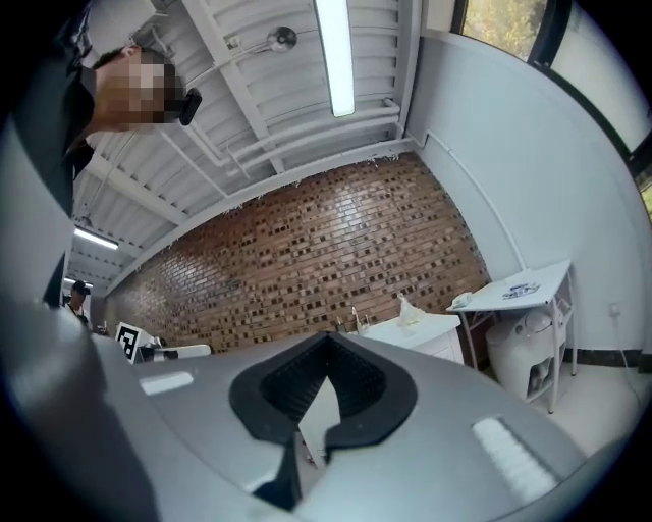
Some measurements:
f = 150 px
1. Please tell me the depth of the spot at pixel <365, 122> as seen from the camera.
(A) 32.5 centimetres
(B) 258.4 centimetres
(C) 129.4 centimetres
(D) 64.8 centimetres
(C)
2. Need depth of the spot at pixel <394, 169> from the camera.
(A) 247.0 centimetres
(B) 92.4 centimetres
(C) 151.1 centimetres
(C)
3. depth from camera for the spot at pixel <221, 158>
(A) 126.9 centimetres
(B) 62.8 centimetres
(A)
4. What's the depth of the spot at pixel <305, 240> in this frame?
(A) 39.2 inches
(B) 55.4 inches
(B)
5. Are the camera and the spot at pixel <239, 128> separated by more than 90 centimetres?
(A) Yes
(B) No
(A)
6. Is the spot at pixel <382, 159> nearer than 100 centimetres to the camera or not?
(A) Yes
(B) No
(B)
